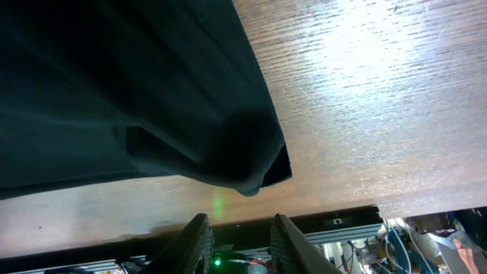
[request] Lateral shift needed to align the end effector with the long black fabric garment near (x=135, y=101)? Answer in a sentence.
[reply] The left/right gap between the gripper fingers and the long black fabric garment measures 2.2 in to the left.
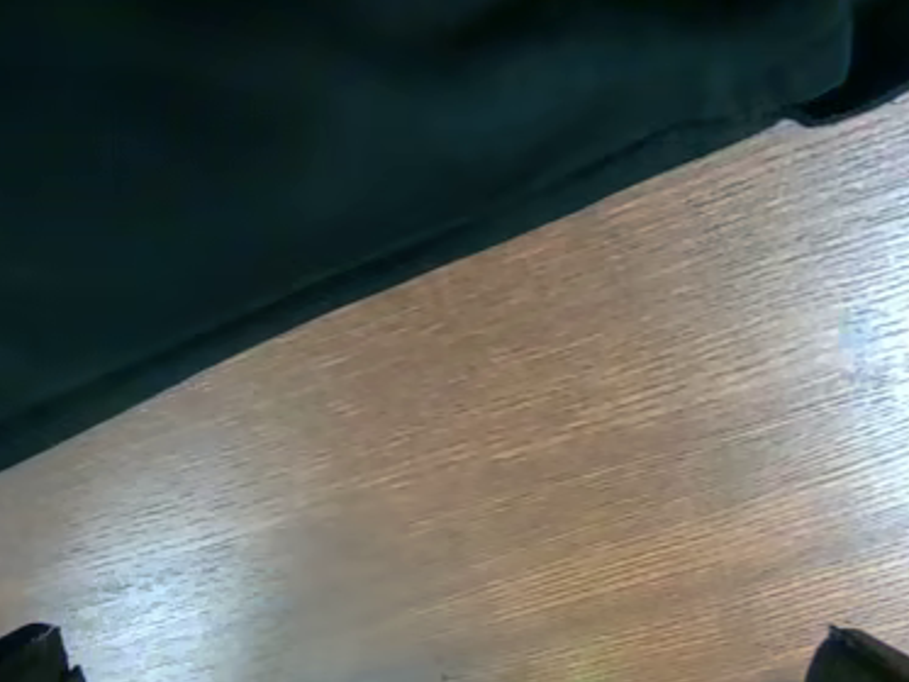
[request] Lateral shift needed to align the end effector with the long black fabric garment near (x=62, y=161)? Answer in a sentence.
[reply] The left/right gap between the gripper fingers and the long black fabric garment measures 4.3 in to the left.
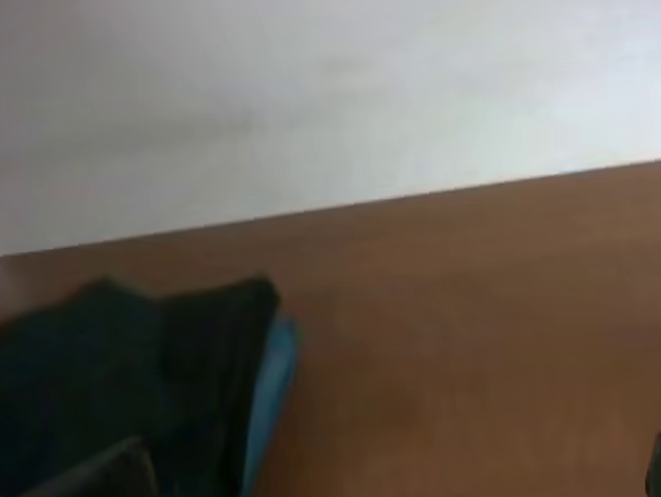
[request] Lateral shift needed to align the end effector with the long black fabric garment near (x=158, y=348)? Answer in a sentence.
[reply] The left/right gap between the gripper fingers and the long black fabric garment measures 6.8 in to the left.
